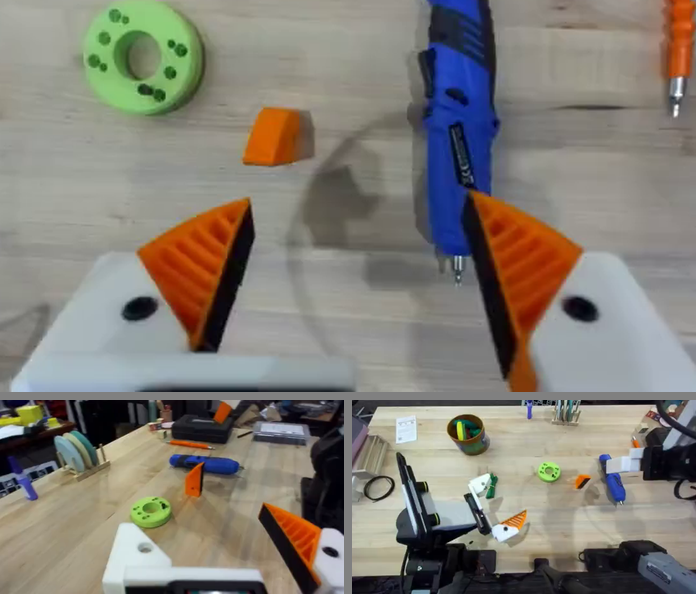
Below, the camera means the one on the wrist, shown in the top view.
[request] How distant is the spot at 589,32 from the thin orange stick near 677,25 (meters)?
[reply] It's about 0.059 meters.
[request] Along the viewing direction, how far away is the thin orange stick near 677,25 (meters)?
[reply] I'd estimate 0.339 meters.
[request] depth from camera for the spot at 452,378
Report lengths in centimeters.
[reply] The spot at 452,378 sits about 38.7 centimeters away.
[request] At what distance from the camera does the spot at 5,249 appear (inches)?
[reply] Depth: 15.7 inches.
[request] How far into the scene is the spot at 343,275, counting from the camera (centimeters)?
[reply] 38.3 centimeters or so.
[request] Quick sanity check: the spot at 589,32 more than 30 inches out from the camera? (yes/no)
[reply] no
